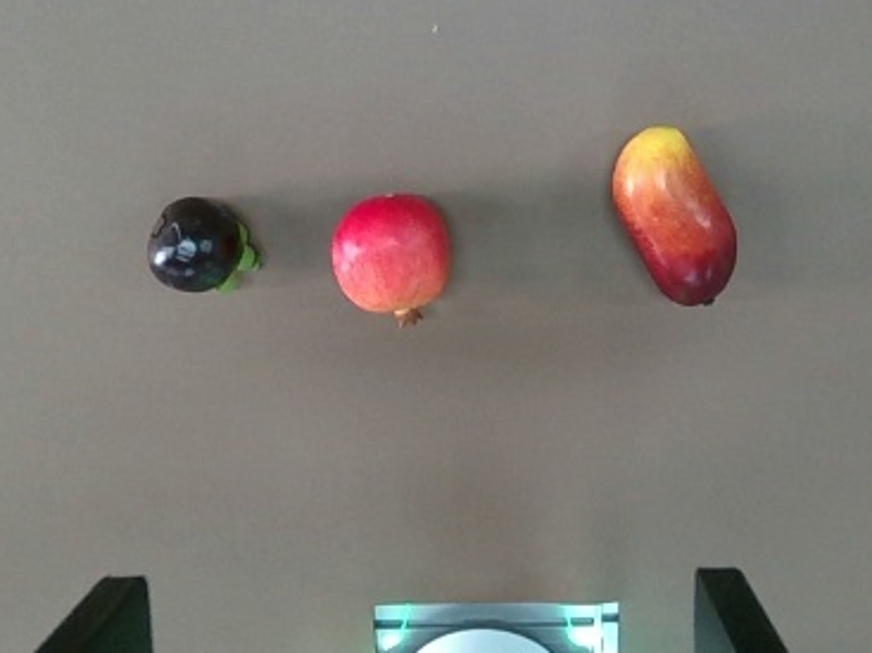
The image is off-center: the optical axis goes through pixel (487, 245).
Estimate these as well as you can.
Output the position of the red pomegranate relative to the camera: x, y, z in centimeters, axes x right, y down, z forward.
(-5.9, 0.5, 57.7)

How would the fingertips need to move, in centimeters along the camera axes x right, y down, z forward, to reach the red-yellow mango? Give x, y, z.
(12.5, -8.2, 40.2)

